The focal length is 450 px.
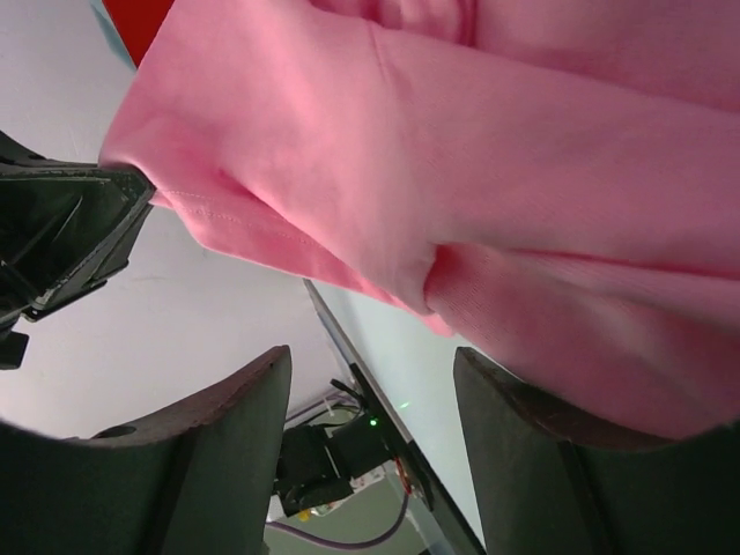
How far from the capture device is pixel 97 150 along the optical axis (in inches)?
21.79

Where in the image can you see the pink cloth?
(520, 174)

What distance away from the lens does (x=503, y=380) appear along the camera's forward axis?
107 mm

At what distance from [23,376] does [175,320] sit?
0.740 ft

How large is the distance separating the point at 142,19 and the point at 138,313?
52.2cm

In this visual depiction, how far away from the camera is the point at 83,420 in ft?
2.380

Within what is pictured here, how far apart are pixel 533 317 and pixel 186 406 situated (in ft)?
0.238

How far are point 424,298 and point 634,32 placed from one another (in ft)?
0.241

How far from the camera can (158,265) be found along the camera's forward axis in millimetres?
655

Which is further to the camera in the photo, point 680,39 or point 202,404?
point 202,404

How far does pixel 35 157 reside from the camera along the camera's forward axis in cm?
23.1

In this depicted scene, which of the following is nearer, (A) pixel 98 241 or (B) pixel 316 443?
(A) pixel 98 241

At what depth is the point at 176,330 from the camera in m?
0.728

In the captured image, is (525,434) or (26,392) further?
(26,392)

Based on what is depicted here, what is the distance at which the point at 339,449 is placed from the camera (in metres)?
0.520

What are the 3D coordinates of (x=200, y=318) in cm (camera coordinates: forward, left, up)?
(73.5, 27.7, -5.8)

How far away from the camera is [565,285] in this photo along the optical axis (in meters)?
0.085

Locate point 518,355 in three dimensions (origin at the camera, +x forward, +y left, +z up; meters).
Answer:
(0.100, -0.033, -0.016)
